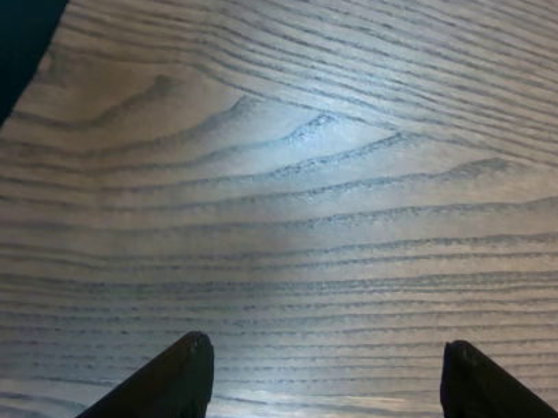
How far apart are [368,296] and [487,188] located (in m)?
0.07

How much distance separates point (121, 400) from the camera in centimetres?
6.8

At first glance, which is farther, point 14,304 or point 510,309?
point 510,309

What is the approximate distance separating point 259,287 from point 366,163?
0.07 m

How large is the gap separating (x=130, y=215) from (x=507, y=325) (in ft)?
0.58

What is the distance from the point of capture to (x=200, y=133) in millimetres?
173

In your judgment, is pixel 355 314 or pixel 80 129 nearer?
pixel 80 129

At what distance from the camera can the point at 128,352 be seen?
7.25 inches

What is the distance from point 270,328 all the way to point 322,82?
10.3 cm

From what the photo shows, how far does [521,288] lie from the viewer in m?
0.20

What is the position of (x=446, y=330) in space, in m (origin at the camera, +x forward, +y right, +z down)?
(0.202, 0.078, 0.057)

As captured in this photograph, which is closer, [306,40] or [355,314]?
[306,40]

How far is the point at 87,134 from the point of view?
0.552 feet

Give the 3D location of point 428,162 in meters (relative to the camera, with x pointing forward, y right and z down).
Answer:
(0.186, 0.065, -0.020)

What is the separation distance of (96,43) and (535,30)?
179 millimetres

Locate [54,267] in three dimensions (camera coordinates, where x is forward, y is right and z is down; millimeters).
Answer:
(175, -82, 22)

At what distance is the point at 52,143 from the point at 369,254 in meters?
0.13

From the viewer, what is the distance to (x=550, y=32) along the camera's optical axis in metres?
0.18

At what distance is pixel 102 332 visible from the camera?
181 millimetres

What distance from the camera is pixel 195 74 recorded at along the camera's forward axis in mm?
169

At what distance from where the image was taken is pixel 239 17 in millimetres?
167
